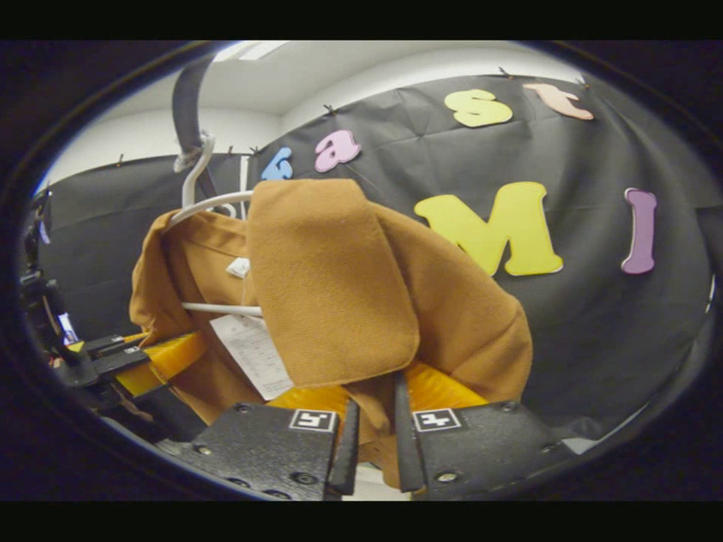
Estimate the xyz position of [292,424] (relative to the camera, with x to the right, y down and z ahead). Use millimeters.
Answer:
(-26, 61, 59)

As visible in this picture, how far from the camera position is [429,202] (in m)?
0.55

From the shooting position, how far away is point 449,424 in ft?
0.19

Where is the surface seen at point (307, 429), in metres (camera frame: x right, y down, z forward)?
(-0.020, 0.060, 0.057)

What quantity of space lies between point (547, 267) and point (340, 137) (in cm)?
75.4

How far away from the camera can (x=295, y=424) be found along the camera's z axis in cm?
6.0

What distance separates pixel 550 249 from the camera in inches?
14.55

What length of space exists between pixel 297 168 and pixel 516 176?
722mm

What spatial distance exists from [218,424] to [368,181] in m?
0.72

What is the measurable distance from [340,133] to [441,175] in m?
0.40

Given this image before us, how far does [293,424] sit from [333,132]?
862 mm

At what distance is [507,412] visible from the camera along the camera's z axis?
5.6cm

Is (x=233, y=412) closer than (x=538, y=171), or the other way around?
(x=233, y=412)

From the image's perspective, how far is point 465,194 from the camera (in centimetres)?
48.6

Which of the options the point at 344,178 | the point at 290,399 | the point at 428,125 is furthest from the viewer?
the point at 344,178

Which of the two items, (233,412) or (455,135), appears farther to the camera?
(455,135)

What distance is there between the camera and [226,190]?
0.81 meters

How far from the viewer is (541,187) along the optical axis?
1.134 ft

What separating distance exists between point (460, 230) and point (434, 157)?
0.769 feet

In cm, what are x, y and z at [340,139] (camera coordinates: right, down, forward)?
(-7.8, -51.4, 64.4)

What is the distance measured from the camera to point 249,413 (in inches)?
2.42

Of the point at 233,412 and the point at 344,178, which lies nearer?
the point at 233,412

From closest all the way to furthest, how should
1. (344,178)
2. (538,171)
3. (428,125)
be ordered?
(538,171) < (428,125) < (344,178)
